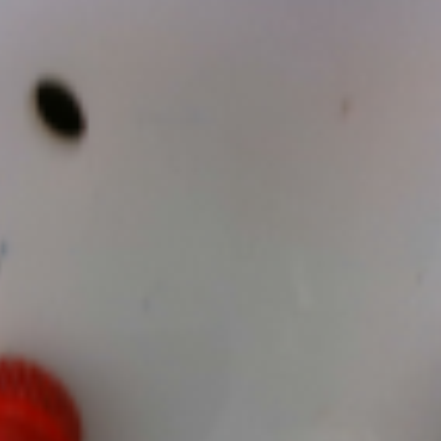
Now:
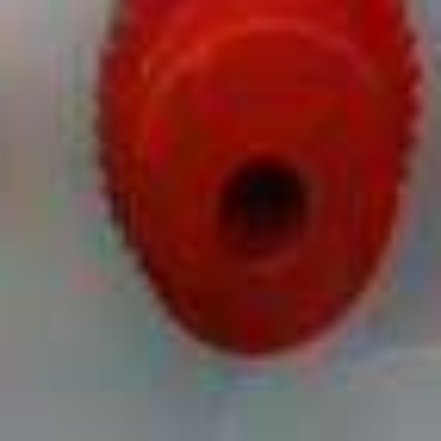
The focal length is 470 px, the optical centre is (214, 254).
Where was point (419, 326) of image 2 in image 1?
out of view
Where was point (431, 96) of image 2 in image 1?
out of view
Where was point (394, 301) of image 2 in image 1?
out of view
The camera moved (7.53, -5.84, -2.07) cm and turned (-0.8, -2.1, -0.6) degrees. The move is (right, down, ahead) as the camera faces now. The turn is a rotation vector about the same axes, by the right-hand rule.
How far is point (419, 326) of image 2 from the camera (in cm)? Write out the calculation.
In image 1: out of view, so can't triangulate
Depth ≈ 30.4 cm
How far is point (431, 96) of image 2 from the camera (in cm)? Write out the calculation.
In image 1: out of view, so can't triangulate
Depth ≈ 25.5 cm
